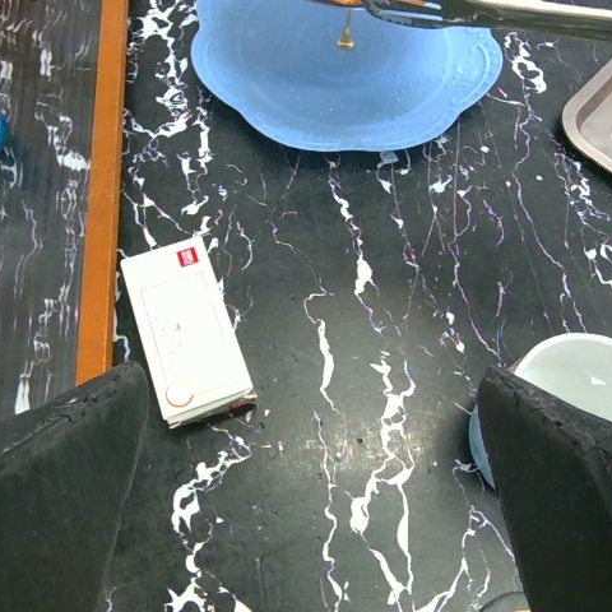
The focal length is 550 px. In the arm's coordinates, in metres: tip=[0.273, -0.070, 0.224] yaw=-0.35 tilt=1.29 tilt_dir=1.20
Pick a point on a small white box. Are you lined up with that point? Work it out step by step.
Small white box: at (200, 376)
Spot straight below the gripper: (297, 475)
Error right in the picture ~ -0.058 m
Error up in the picture ~ 0.052 m
Picture right, in the arm's axes = (cos(yaw), sin(yaw)) = (cos(-0.35), sin(-0.35)) = (0.939, -0.343)
Picture up, in the arm's axes = (-sin(yaw), cos(yaw)) = (0.343, 0.939)
Move = error right * picture right + error up * picture up = -0.058 * (0.939, -0.343) + 0.052 * (0.343, 0.939) = (-0.037, 0.069) m
New position = tip + move = (0.273, -0.070) + (-0.037, 0.069) = (0.236, -0.001) m
Distance to move = sqrt((-0.037)**2 + 0.069**2) = 0.078 m
Lined up (within 0.02 m)? 0.078 >= 0.02, so no
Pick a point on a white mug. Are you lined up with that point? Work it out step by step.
White mug: at (583, 366)
Spot straight below the gripper: (297, 475)
Error right in the picture ~ 0.150 m
Error up in the picture ~ 0.046 m
Picture right, in the arm's axes = (cos(yaw), sin(yaw)) = (cos(-0.35), sin(-0.35)) = (0.939, -0.343)
Picture up, in the arm's axes = (-sin(yaw), cos(yaw)) = (0.343, 0.939)
Move = error right * picture right + error up * picture up = 0.150 * (0.939, -0.343) + 0.046 * (0.343, 0.939) = (0.157, -0.008) m
New position = tip + move = (0.273, -0.070) + (0.157, -0.008) = (0.430, -0.078) m
Distance to move = sqrt(0.157**2 + (-0.008)**2) = 0.157 m
Lined up (within 0.02 m)? 0.157 >= 0.02, so no
